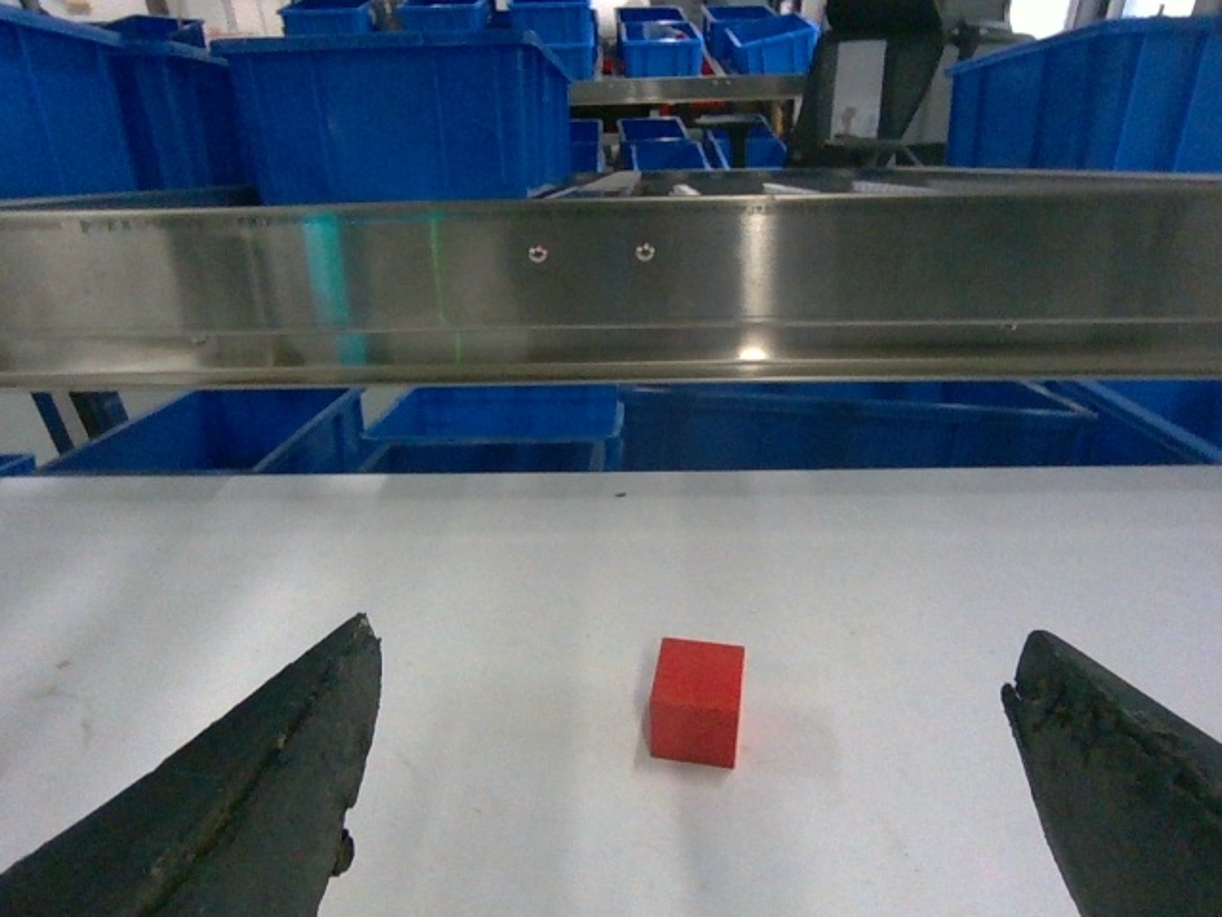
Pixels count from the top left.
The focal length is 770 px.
The camera sees the small matte red cube at a depth of 30.1 cm.
The small matte red cube is approximately 3.6 cm in width.
